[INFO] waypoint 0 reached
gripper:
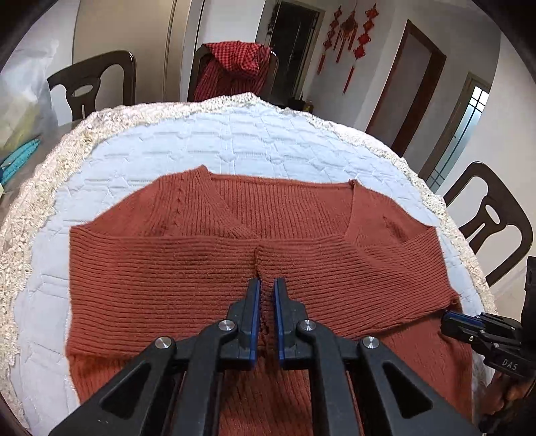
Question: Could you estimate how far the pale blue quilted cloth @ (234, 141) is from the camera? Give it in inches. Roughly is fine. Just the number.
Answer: 11

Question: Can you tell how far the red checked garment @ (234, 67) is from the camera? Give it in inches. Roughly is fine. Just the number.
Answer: 25

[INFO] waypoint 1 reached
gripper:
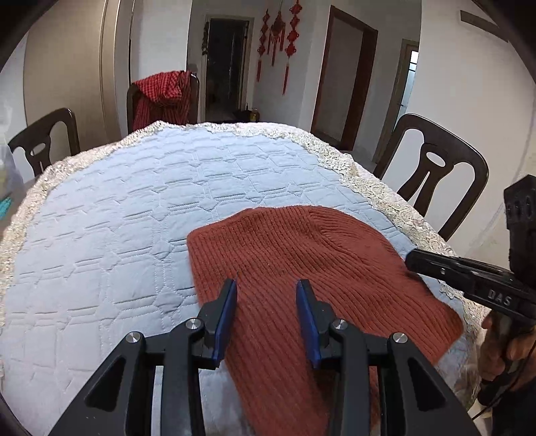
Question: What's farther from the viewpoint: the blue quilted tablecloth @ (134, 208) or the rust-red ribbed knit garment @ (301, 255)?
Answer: blue quilted tablecloth

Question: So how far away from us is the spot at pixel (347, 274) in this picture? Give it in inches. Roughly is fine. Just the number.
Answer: 6

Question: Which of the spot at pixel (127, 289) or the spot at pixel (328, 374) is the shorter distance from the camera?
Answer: spot at pixel (328, 374)

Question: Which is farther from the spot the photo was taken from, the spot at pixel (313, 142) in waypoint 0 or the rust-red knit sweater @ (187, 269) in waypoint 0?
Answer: spot at pixel (313, 142) in waypoint 0

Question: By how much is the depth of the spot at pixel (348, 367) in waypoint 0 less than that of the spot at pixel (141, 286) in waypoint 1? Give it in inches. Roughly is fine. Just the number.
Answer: 4

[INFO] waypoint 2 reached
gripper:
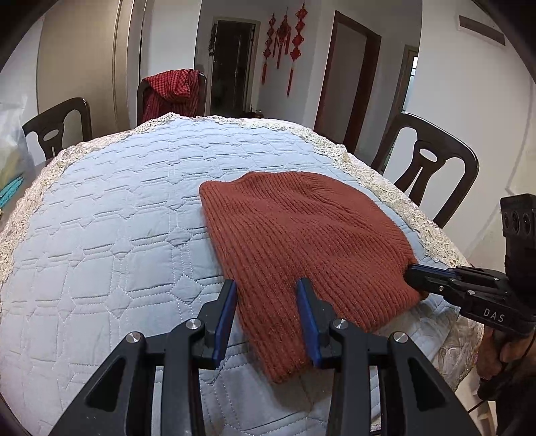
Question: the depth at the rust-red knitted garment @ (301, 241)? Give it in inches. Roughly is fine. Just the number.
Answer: 6

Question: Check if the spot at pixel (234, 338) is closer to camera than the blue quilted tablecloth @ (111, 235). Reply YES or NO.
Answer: YES

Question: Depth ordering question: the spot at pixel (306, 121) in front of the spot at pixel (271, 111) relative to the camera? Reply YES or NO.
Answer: YES

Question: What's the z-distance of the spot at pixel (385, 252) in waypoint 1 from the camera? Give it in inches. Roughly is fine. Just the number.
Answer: 7

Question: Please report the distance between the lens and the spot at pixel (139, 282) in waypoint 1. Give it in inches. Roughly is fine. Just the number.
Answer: 6

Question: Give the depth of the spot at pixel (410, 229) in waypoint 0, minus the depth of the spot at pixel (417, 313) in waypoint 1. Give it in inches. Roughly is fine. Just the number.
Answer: 3

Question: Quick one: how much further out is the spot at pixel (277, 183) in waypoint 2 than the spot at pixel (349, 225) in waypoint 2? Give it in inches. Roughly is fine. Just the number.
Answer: 2

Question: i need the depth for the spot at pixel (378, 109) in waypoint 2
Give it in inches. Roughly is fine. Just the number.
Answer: 86

